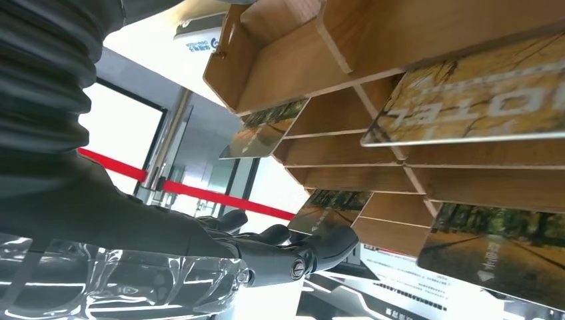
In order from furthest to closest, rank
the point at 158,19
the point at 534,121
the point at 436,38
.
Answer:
the point at 158,19 → the point at 436,38 → the point at 534,121

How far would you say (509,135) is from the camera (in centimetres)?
6.0

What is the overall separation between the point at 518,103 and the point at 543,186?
0.264ft

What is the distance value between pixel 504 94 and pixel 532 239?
0.255 feet

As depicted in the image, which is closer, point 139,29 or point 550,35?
point 550,35

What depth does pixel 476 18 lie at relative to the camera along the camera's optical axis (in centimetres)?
8.5

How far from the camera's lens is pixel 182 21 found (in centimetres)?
25.1

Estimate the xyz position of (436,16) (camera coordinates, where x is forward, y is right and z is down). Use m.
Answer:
(0.097, 0.053, -0.050)

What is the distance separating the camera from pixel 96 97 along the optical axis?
2661mm

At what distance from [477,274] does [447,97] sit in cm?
8.0

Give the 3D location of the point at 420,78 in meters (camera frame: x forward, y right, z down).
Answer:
(0.093, 0.045, -0.028)

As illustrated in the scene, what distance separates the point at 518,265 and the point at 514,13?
9.0cm

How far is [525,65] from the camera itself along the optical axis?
7.0 centimetres

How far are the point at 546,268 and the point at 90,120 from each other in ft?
10.371

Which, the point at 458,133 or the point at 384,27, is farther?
the point at 384,27

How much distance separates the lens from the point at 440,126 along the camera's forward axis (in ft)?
0.241

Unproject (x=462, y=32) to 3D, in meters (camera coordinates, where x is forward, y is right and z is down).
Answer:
(0.087, 0.055, -0.040)

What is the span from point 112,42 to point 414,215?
1.121ft

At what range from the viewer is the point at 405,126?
0.082m

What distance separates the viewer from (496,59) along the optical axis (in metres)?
0.077

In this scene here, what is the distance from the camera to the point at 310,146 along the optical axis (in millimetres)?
186

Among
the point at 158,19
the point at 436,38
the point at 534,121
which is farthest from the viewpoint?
the point at 158,19

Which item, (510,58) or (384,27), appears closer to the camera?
(510,58)
